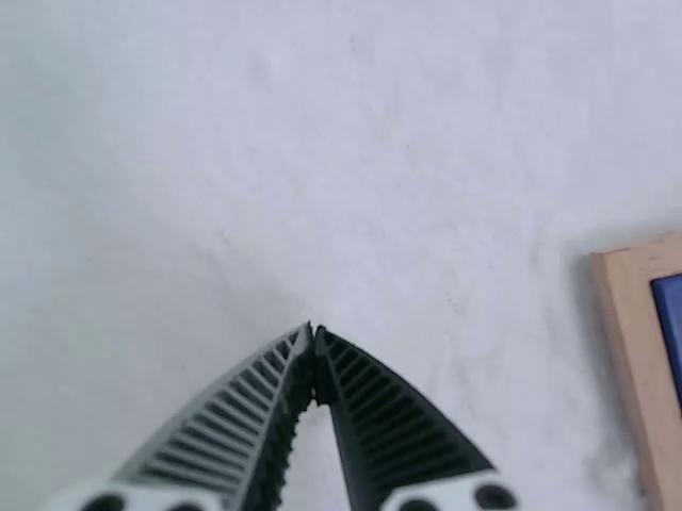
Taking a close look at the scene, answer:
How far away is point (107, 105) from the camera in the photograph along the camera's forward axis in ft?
0.433

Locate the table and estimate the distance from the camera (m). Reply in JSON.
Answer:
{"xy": [321, 160], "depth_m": 0.128}

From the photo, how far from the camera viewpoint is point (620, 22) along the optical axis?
0.120 metres

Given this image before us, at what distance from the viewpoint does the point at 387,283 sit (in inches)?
5.07

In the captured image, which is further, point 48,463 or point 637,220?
point 48,463

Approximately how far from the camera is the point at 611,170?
0.402ft

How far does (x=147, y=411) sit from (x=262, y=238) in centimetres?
6.0

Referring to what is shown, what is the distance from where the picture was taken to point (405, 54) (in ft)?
0.407

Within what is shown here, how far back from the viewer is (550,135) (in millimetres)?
123

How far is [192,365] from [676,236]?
0.129 meters

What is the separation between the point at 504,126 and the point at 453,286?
0.141 ft

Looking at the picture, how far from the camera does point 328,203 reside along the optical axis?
128 millimetres

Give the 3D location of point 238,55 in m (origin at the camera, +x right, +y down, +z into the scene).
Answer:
(-0.024, -0.051, 0.128)

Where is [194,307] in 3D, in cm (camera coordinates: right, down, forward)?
(-3.8, 1.6, 13.4)

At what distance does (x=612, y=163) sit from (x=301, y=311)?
88 mm

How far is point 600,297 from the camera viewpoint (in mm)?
122
